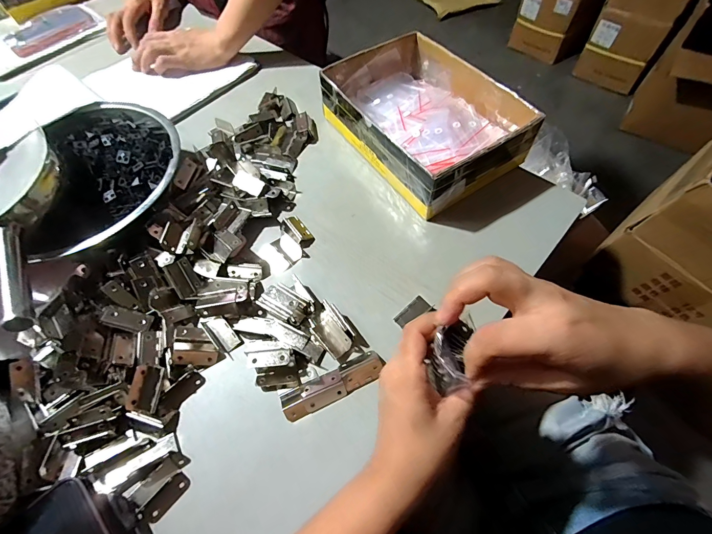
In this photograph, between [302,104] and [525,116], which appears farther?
[302,104]

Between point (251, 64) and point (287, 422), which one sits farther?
point (251, 64)

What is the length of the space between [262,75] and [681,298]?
767 mm

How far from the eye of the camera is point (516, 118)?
44.5 cm

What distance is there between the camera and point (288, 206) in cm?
45.9

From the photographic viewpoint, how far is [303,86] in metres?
0.585

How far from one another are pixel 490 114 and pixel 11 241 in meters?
0.552

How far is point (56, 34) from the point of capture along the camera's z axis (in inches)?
25.70

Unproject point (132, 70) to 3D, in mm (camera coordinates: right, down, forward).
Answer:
(-389, -341, 612)

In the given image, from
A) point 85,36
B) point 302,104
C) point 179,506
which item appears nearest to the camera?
point 179,506

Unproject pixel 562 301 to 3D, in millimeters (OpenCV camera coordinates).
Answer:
(126, 21, 214)

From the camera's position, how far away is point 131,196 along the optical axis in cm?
39.1

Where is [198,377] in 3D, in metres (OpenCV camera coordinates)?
(-0.157, 0.110, 0.350)

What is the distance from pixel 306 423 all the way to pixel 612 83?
2123 millimetres

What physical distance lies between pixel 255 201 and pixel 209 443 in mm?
272

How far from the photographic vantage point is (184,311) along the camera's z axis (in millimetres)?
377

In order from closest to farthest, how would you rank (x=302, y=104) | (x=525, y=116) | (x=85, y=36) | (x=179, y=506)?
1. (x=179, y=506)
2. (x=525, y=116)
3. (x=302, y=104)
4. (x=85, y=36)

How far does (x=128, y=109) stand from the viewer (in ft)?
1.552

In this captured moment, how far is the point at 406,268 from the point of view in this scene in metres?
0.408

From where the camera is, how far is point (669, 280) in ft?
1.797

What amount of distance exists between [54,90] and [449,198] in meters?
0.590

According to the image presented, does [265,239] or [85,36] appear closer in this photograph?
[265,239]

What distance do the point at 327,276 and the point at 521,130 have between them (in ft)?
0.917
